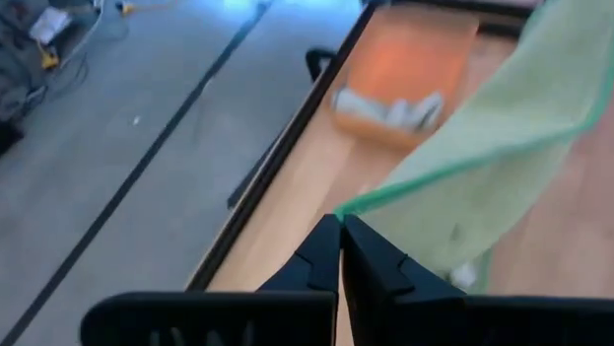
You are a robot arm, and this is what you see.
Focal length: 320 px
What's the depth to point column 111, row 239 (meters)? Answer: 1.671
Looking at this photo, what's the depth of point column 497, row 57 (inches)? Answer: 22.6
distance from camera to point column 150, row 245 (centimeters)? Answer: 159.6
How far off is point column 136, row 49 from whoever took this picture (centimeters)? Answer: 241.4
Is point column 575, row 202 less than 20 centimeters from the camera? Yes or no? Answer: no
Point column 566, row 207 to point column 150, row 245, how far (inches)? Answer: 65.5
